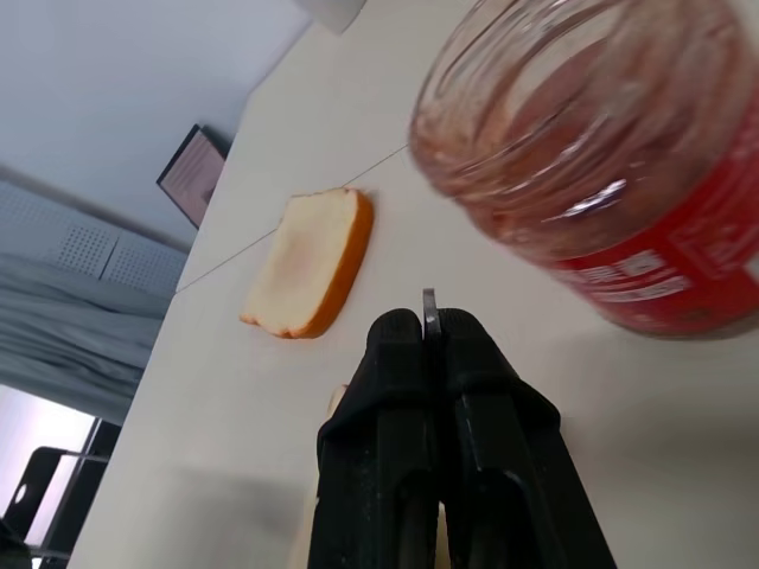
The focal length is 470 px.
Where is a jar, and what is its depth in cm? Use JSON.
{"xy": [586, 189], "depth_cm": 8.2}
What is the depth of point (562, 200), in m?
0.08
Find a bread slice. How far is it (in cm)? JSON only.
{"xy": [301, 287], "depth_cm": 30.2}
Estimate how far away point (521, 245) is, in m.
0.10
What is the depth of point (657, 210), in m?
0.08
